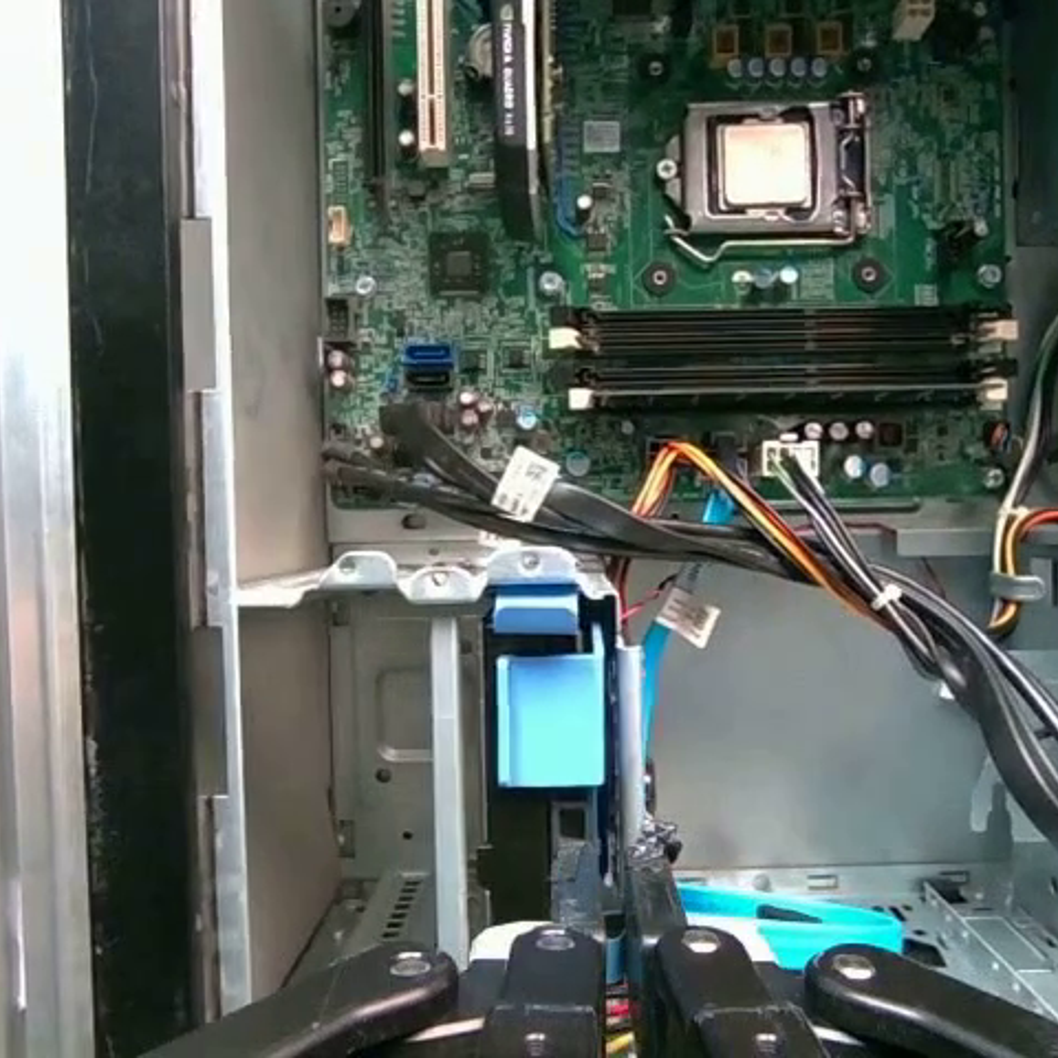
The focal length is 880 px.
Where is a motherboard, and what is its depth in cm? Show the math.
Position in the image: (624, 225)
Opposite edges: (325, 253), (1006, 253)
Span in pixels = 1006 - 325 = 681 px
True span ≈ 24.4 cm
Depth = focal length * true span / span in pixels = 880 * 24.4 / 681 = 31.5 cm
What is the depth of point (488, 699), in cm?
17.7
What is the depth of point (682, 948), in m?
0.111
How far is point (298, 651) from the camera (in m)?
0.287
